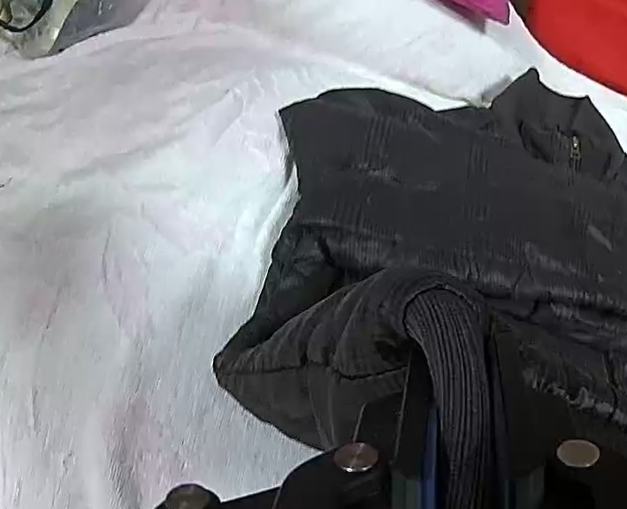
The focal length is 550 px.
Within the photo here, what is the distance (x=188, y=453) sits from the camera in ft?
0.93

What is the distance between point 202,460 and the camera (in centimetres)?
28.2

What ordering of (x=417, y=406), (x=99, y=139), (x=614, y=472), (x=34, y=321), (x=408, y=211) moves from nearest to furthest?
(x=614, y=472), (x=417, y=406), (x=34, y=321), (x=408, y=211), (x=99, y=139)

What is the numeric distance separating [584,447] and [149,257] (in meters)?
0.32

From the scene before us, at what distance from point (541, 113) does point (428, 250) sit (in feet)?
1.08

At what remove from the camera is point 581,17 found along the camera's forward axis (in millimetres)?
733

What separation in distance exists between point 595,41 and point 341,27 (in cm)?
44.6

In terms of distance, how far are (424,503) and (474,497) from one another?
1.8 centimetres

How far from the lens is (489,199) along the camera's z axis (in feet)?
1.29

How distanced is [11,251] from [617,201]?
1.603 ft

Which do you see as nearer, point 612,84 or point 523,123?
point 523,123

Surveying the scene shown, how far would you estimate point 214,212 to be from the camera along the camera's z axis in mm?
393

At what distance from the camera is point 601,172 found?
49.1cm

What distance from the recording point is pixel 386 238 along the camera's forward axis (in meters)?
0.34

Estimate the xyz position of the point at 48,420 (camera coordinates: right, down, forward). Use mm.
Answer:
(-157, 94, 275)

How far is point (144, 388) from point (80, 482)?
0.229 feet

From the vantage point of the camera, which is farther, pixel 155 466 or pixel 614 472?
pixel 155 466

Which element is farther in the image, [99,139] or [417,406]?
[99,139]

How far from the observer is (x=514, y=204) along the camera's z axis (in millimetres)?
391

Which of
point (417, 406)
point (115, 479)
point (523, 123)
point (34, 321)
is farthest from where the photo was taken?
point (523, 123)

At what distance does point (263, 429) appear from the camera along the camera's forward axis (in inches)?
11.84

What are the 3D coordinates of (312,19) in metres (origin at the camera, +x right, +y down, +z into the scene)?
(-0.011, -0.269, 0.591)

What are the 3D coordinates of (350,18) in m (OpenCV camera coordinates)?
(0.034, -0.272, 0.587)
